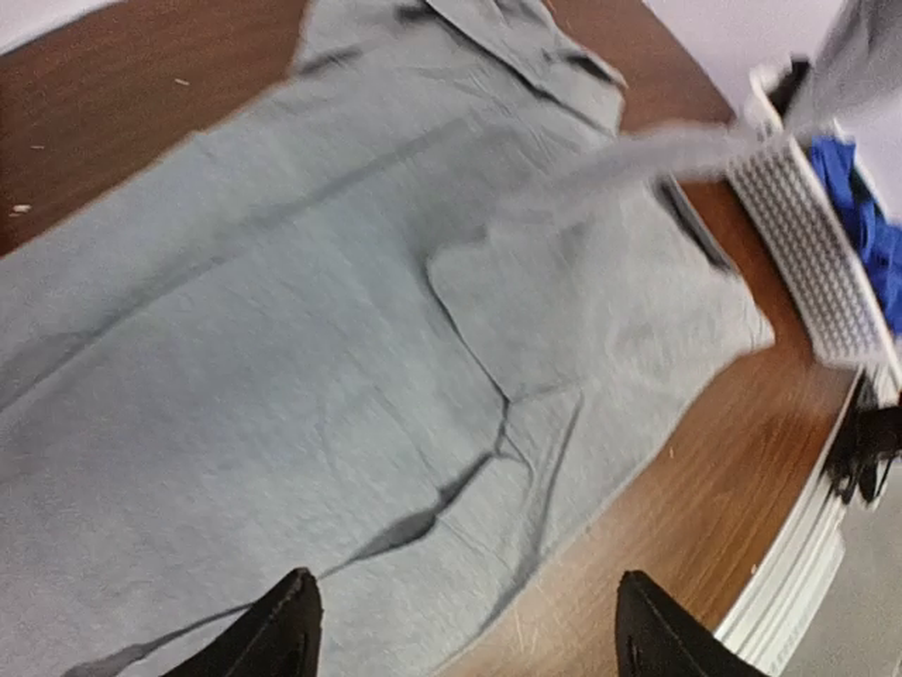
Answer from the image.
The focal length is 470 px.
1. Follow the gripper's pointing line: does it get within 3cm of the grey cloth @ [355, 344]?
No.
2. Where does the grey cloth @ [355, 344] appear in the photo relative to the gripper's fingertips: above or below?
Above.
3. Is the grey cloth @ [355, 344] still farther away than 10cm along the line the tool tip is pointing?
Yes.
